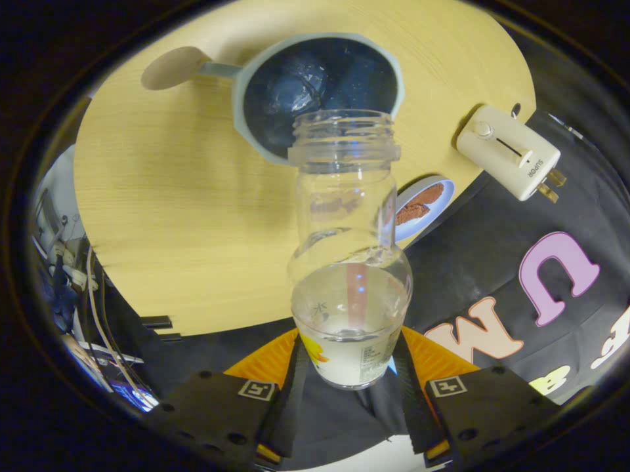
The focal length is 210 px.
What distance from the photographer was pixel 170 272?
29.8 cm

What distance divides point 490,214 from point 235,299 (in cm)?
84.8

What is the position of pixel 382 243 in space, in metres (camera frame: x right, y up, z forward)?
(0.027, -0.003, 0.084)

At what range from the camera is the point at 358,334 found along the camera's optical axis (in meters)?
0.08

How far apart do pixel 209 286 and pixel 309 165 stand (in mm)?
391

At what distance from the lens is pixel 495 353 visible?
44.5 centimetres

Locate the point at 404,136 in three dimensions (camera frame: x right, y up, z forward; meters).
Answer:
(0.126, 0.174, 0.270)

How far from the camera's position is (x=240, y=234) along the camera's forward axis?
0.30m

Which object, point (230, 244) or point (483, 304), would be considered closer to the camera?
point (230, 244)

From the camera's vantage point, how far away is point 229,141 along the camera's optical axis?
0.19 m

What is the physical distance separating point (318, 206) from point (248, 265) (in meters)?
0.33

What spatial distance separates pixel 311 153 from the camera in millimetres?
71

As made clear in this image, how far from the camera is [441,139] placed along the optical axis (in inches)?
11.59

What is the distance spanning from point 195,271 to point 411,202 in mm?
440

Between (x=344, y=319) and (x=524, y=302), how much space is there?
776mm

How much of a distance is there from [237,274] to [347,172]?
1.195 ft

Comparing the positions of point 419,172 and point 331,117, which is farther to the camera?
point 419,172

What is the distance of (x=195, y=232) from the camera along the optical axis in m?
0.26

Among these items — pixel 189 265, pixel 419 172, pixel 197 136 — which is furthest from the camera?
pixel 419 172

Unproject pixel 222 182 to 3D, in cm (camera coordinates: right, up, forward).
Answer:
(-10.8, 7.0, 22.5)

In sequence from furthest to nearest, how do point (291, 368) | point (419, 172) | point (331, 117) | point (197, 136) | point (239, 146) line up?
point (419, 172) → point (239, 146) → point (197, 136) → point (291, 368) → point (331, 117)

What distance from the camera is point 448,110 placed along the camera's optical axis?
0.766ft

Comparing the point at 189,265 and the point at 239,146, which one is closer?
the point at 239,146
